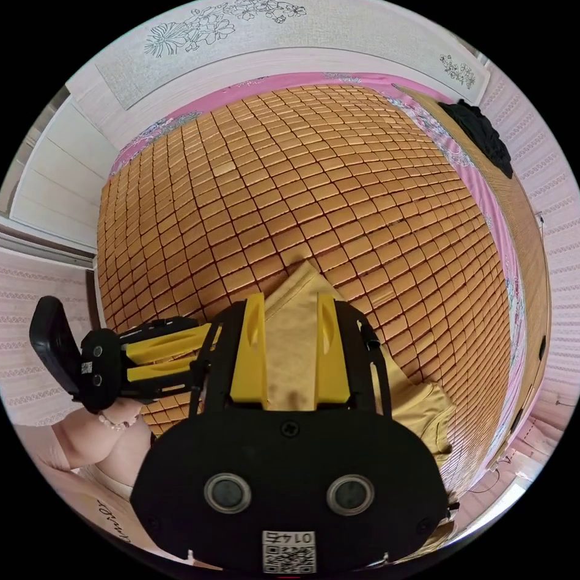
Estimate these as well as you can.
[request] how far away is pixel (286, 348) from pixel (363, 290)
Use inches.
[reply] about 4.6 in
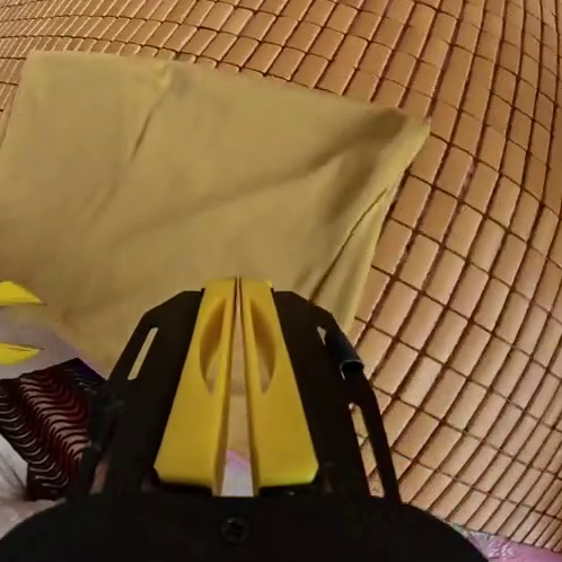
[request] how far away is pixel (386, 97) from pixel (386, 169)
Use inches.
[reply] about 2.9 in
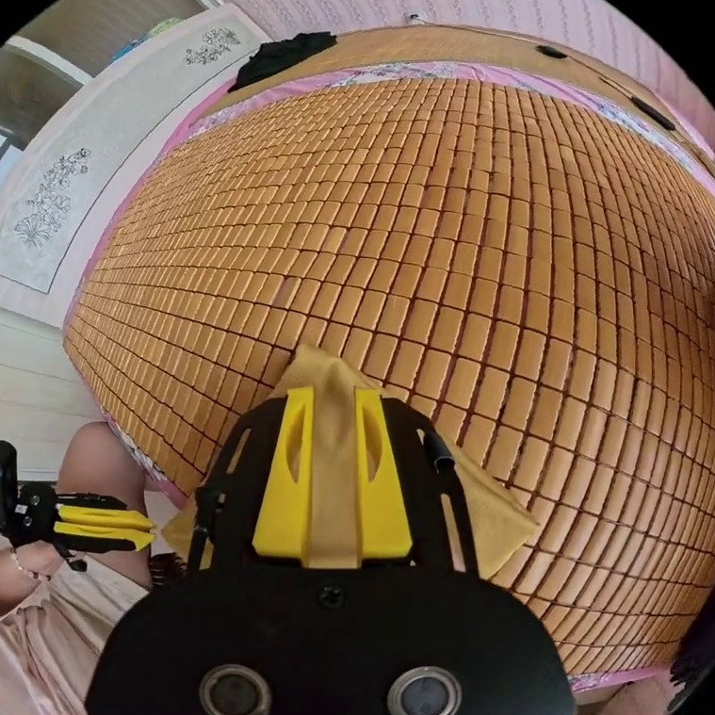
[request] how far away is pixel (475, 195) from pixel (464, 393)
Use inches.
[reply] about 9.2 in
